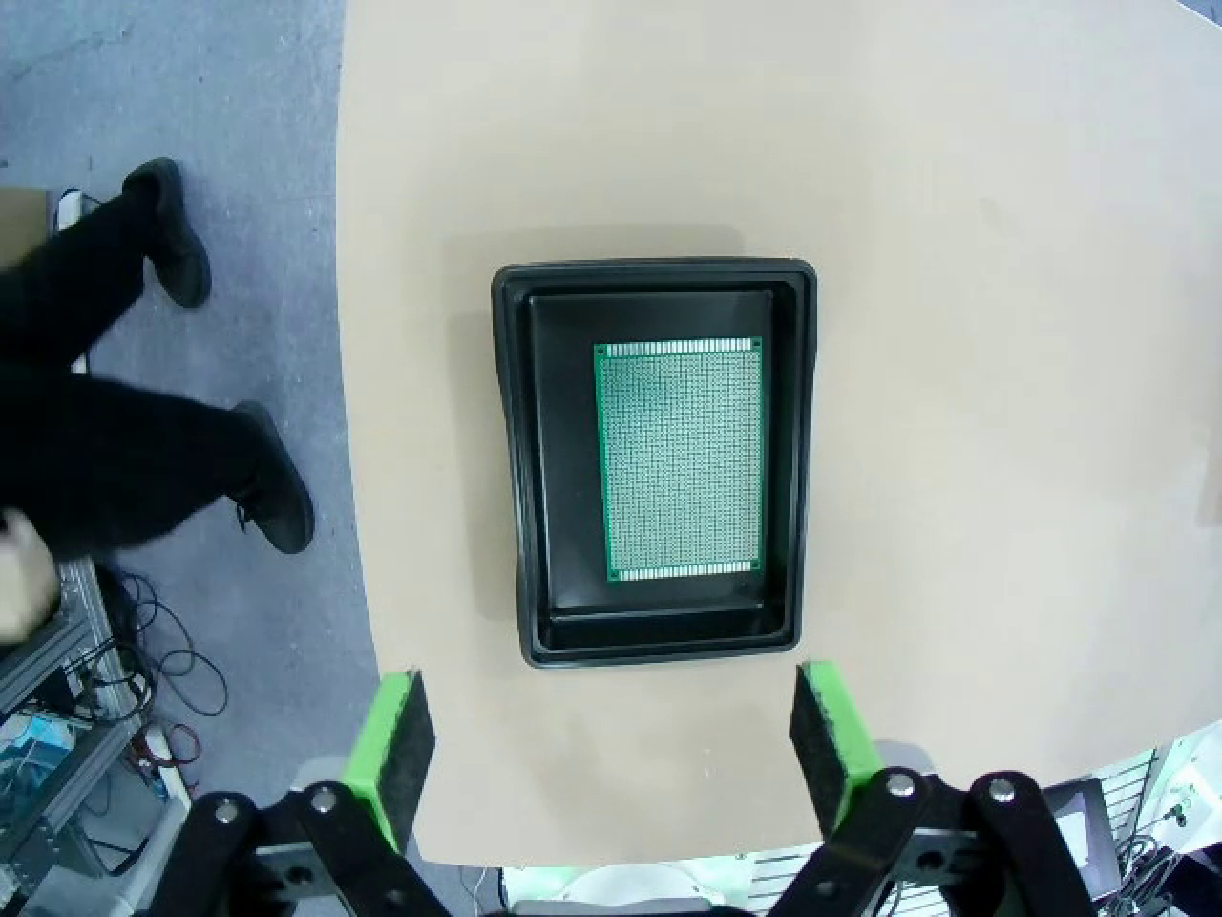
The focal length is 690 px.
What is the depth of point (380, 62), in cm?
26.9
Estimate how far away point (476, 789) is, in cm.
38.2
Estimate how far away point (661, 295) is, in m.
0.30
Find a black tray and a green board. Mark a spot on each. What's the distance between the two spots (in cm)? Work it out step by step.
Black tray: pixel (583, 616), depth: about 34.7 cm
Green board: pixel (680, 402), depth: about 32.1 cm
Gap across the image: about 11.6 cm
Depth gap = 34.7 - 32.1 = 2.6 cm
Distance = sqrt(gap across the image^2 + depth gap^2) = sqrt(11.6^2 + 2.6^2) = 11.9 cm
